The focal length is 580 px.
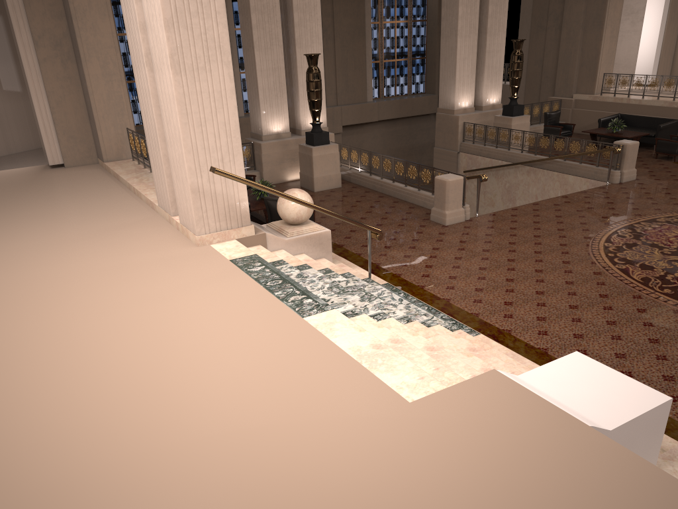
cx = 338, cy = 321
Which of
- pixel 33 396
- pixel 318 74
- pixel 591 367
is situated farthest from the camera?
pixel 318 74

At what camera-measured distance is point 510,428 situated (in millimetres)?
3619

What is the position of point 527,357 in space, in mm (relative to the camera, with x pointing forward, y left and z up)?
(6241, -2015, -385)

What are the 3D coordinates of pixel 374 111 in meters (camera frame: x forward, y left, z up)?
(22.09, -1.34, 7.96)

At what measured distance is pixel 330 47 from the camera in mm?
20690

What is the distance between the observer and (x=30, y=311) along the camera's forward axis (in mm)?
5523

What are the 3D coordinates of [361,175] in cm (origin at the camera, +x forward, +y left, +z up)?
(1329, -51, 333)

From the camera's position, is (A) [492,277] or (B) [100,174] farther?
(B) [100,174]

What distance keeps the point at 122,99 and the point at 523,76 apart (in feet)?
46.4

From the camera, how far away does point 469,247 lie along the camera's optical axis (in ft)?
30.8

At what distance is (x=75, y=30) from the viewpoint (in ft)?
34.2

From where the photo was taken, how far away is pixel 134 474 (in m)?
3.39

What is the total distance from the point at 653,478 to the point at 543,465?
566mm

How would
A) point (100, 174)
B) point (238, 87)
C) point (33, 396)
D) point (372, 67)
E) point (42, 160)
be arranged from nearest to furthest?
point (33, 396) < point (100, 174) < point (42, 160) < point (238, 87) < point (372, 67)

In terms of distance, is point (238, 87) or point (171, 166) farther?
point (238, 87)

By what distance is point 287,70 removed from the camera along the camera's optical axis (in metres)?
13.9

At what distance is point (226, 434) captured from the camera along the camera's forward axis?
369 centimetres

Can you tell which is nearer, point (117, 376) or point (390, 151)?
point (117, 376)

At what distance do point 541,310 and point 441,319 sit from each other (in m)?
1.56

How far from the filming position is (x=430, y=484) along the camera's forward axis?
3211 mm

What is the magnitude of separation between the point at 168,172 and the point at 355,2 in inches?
637

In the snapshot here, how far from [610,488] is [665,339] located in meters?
4.03

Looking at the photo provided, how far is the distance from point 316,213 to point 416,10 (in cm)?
1520
